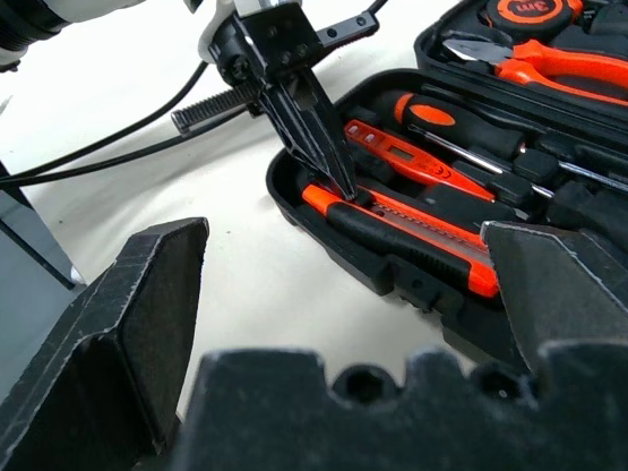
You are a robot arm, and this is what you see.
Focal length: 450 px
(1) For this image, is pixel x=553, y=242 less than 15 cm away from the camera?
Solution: Yes
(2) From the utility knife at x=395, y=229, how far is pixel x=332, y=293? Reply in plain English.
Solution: Taking depth into account, the utility knife at x=395, y=229 and pixel x=332, y=293 are 5.1 cm apart.
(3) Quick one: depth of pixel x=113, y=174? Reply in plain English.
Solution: In this image, the depth of pixel x=113, y=174 is roughly 34.5 cm.
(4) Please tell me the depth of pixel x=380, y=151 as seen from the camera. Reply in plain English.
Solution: The estimated depth of pixel x=380, y=151 from the camera is 26.1 cm.
